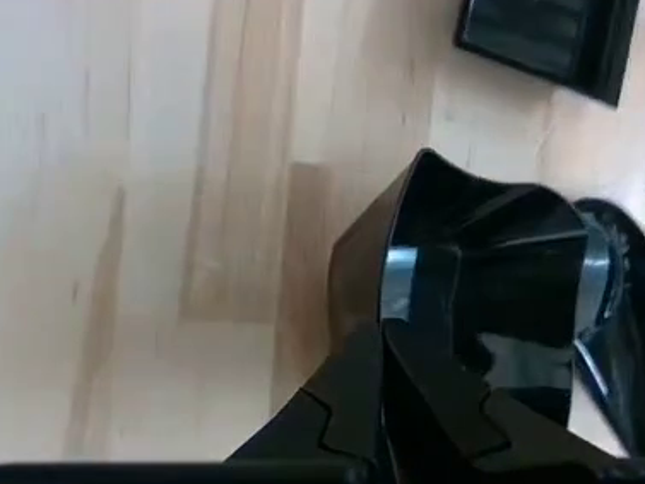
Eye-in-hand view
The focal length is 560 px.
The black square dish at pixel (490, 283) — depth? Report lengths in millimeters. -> 158 mm
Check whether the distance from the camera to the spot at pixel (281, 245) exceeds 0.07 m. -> yep
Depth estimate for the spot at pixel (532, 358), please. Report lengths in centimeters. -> 15.3 cm
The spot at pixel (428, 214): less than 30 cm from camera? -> yep
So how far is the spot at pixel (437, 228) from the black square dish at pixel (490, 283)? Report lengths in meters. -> 0.022 m
